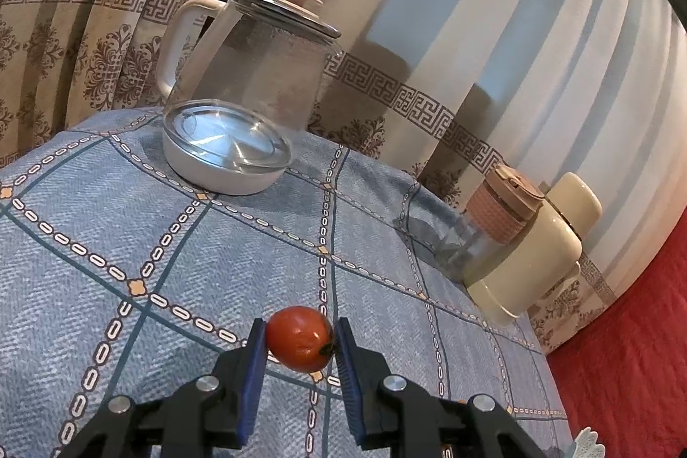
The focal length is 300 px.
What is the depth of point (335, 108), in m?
0.456
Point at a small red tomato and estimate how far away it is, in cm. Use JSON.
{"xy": [299, 336], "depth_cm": 11.3}
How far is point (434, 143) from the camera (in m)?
0.397
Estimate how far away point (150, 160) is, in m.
0.261
